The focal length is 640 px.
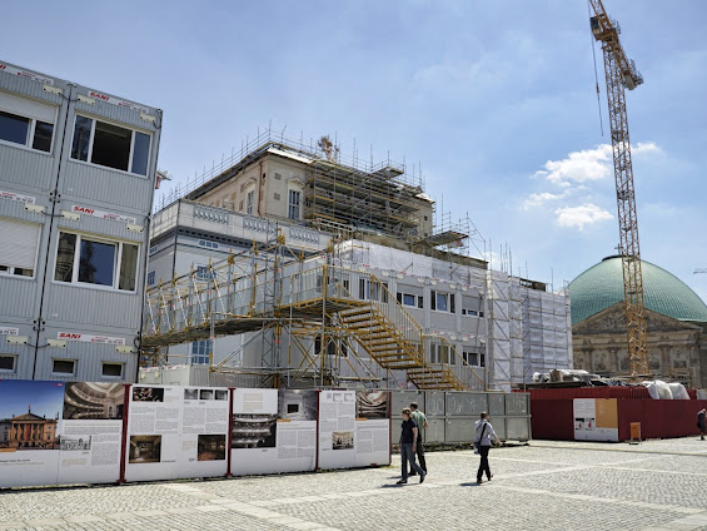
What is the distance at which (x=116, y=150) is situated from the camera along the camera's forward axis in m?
19.9

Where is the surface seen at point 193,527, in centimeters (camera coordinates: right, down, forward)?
(-240, 393, 971)

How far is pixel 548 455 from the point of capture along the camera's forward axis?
22.5 meters

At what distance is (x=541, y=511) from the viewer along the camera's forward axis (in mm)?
11241

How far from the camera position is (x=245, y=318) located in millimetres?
26794

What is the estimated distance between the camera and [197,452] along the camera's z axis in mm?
15046

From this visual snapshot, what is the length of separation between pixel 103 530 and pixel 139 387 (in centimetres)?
528

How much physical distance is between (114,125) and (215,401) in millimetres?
9632

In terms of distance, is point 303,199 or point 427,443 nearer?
point 427,443

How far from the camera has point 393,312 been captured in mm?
34617

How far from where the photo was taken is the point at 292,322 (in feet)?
94.3

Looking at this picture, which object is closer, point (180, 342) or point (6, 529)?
point (6, 529)

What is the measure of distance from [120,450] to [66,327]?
18.0ft

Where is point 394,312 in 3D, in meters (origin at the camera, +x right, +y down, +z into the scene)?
(2.23, 2.53, 34.68)

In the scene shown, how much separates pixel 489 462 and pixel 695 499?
7687mm

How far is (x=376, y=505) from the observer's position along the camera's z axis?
1189cm

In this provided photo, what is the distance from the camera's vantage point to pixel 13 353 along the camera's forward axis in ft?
57.0

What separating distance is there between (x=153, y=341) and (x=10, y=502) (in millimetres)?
22735

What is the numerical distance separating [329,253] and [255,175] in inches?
1093

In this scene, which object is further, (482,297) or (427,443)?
(482,297)

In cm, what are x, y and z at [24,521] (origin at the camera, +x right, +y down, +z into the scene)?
(-506, 394, 1003)

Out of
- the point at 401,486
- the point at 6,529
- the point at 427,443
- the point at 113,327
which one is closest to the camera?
the point at 6,529

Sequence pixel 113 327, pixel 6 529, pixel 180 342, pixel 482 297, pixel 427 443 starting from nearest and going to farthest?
pixel 6 529 < pixel 113 327 < pixel 427 443 < pixel 180 342 < pixel 482 297
